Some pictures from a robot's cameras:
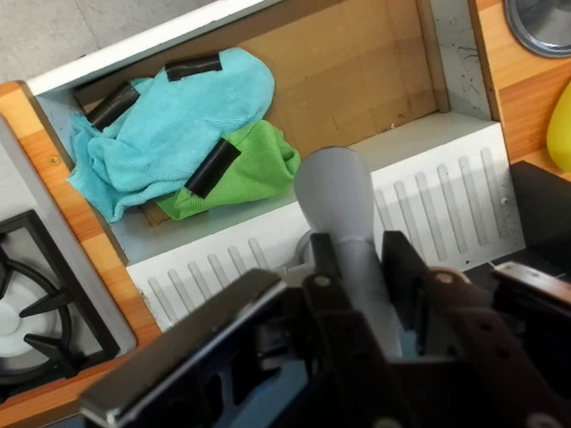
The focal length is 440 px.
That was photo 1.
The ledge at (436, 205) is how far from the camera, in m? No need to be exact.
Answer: 0.36
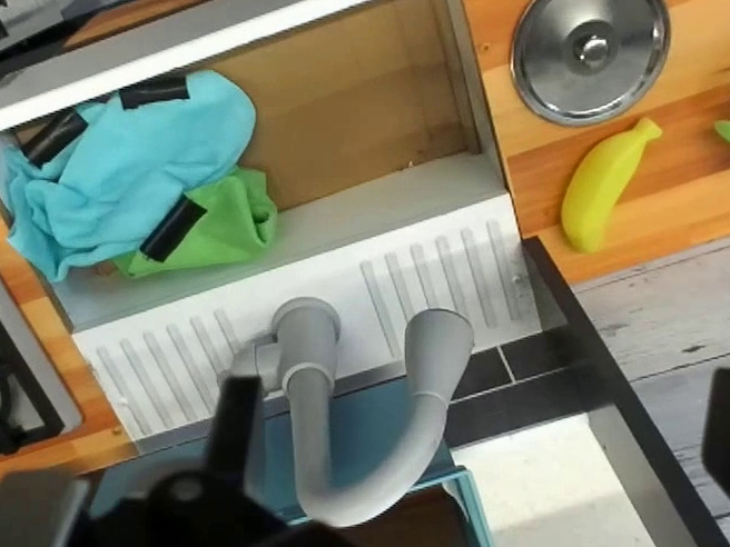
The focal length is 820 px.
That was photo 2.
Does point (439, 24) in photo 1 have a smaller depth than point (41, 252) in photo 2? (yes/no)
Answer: yes
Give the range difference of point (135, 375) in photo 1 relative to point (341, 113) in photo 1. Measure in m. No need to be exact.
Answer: -0.34
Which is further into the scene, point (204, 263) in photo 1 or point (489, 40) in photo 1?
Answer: point (204, 263) in photo 1
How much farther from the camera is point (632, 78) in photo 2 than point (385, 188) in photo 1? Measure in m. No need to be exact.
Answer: 0.17
